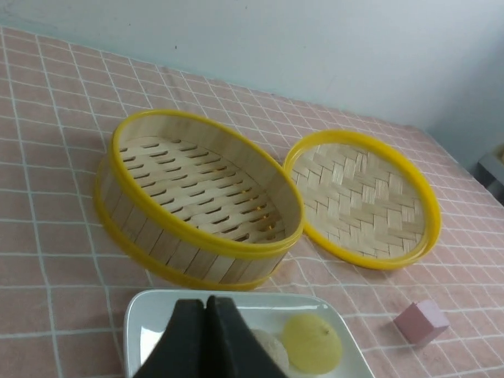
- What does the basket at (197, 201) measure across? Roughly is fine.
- It measures about 0.20 m.
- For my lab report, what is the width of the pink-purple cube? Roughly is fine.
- Close to 0.05 m.
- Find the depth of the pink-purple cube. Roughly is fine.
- I'd estimate 0.55 m.
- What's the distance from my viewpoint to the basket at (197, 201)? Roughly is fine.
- Estimated at 0.54 m.
